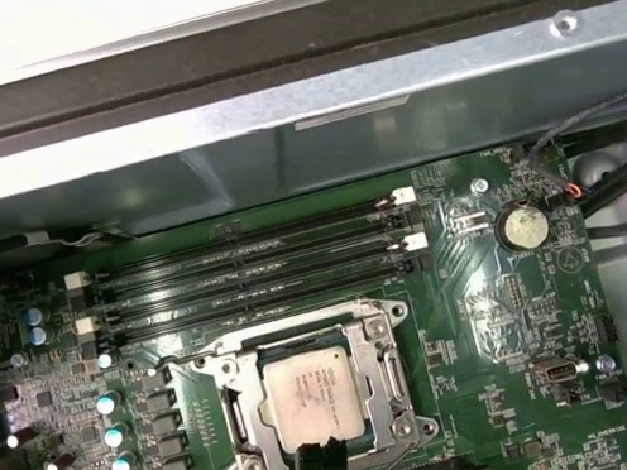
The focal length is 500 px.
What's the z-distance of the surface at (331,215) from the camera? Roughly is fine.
It's 23 centimetres away.
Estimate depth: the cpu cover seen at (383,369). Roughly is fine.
It's roughly 22 centimetres from the lens.
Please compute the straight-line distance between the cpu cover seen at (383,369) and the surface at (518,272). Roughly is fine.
Around 8 centimetres.
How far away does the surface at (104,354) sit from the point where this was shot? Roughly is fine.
Roughly 22 centimetres.
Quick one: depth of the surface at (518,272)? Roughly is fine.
I'd say 24 centimetres.
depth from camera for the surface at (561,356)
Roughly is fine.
24 centimetres.
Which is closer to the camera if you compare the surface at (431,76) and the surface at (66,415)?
The surface at (431,76) is nearer the lens.
